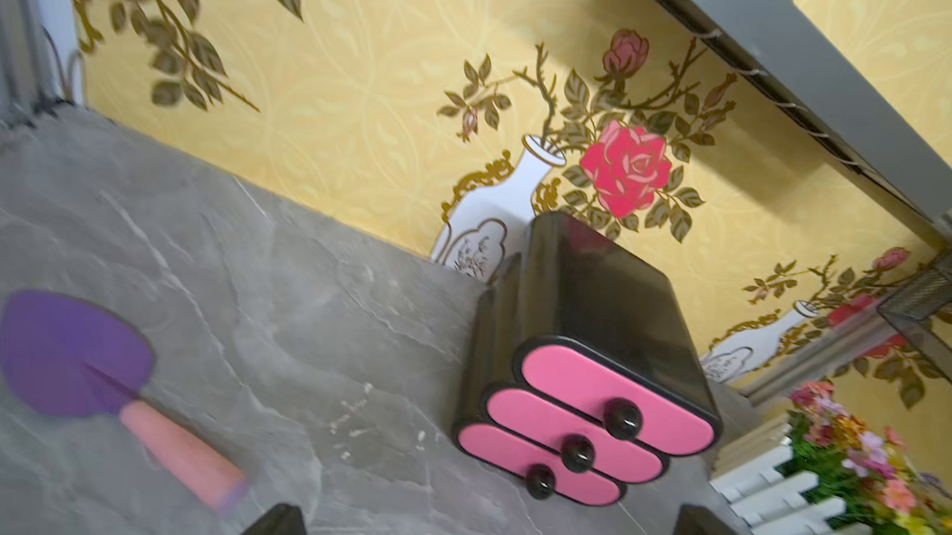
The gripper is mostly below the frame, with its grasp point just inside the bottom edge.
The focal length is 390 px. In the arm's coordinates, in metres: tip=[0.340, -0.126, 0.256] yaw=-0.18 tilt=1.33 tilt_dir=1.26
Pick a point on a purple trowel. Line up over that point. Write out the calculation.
Purple trowel: at (76, 354)
Spot straight below the gripper: below the picture
Error right in the picture ≈ -0.208 m
Error up in the picture ≈ 0.155 m
Picture right, in the arm's axes = (cos(yaw), sin(yaw)) = (cos(-0.18), sin(-0.18)) = (0.984, -0.179)
Picture up, in the arm's axes = (-sin(yaw), cos(yaw)) = (0.179, 0.984)
Move = error right × picture right + error up × picture up = -0.208 × (0.984, -0.179) + 0.155 × (0.179, 0.984) = (-0.177, 0.190) m
Target = tip + move = (0.340, -0.126) + (-0.177, 0.190) = (0.163, 0.064) m
Length of the move = √((-0.177)² + 0.190²) = 0.260 m
Lined up before the move (within 0.02 m)? 0.260 ≥ 0.02, so no
